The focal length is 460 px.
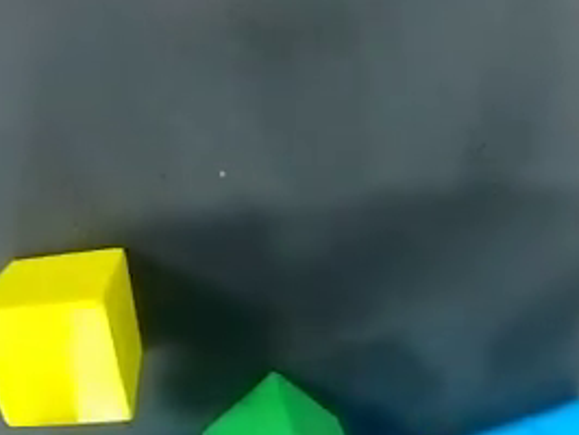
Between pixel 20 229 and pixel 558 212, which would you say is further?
pixel 558 212

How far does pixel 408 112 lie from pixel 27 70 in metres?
0.087

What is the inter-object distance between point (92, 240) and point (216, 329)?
0.037m

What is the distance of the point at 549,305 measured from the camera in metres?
0.127

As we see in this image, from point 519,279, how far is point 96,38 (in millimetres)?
126

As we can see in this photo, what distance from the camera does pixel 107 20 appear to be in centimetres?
8.8

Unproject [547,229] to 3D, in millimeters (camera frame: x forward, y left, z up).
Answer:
(120, -75, -1)

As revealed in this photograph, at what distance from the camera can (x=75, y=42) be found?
0.288 ft

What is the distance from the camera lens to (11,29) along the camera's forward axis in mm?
84

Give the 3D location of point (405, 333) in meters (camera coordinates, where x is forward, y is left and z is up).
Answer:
(0.120, -0.032, -0.031)

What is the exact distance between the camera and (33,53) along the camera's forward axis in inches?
3.40

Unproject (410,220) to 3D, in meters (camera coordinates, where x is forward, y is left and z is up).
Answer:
(0.112, -0.030, 0.000)

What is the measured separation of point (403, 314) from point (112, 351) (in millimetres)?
75

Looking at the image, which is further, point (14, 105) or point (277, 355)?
point (277, 355)

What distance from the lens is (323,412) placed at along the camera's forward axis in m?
0.118

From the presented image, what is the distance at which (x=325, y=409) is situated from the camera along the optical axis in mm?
121

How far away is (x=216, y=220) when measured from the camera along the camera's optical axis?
0.339 ft

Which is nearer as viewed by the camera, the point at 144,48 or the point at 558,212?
the point at 144,48

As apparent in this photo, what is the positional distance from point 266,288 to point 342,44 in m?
0.060

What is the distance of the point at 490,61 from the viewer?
10.4cm

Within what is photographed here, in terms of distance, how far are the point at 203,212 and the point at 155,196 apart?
11mm
